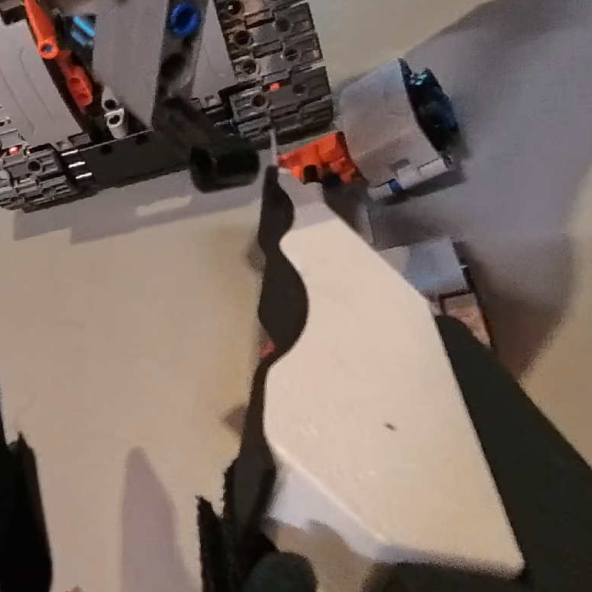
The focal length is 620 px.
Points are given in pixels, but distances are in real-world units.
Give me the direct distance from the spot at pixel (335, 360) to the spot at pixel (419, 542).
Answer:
1.0 inches
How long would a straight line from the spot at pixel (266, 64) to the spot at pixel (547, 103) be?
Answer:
4.3 inches
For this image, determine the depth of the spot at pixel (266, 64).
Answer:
9.5 inches
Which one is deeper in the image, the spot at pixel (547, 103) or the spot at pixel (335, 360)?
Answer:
the spot at pixel (547, 103)
